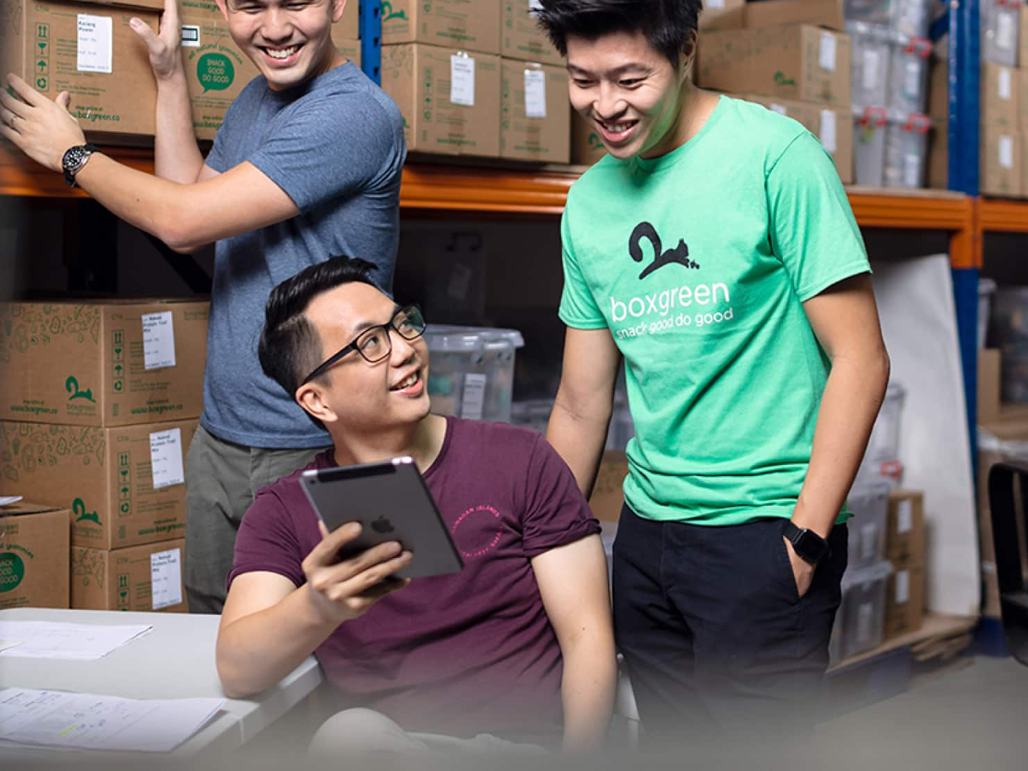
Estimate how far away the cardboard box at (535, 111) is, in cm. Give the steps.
Edge pixels: (535, 62), (535, 162)
True size: about 23.8 cm
Apparent size = 162 - 62 = 100 px
Focal length: about 1300 px
Distance from the camera = focal length * true size / apparent size = 1300 * 23.8 / 100 = 309.4 cm
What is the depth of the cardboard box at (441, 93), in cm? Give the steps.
Edge pixels: (381, 86), (500, 86)
True size: about 26.3 cm
Apparent size = 500 - 381 = 119 px
Distance from the camera = focal length * true size / apparent size = 1300 * 26.3 / 119 = 287.3 cm
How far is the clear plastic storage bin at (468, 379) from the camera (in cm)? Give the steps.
Edge pixels: (425, 338), (522, 338)
True size: about 23.0 cm
Apparent size = 522 - 425 = 97 px
Distance from the camera = focal length * true size / apparent size = 1300 * 23.0 / 97 = 308.2 cm
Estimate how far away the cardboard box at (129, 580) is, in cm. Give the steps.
Edge pixels: (70, 577), (182, 578)
True size: about 21.2 cm
Apparent size = sqrt((182 - 70)^2 + (578 - 577)^2) = 112 px
Distance from the camera = focal length * true size / apparent size = 1300 * 21.2 / 112 = 246.1 cm
